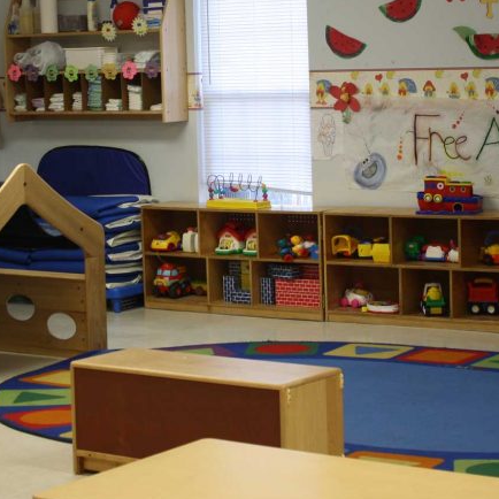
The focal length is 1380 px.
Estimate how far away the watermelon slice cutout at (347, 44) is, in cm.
905.5
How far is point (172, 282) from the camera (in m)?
9.49
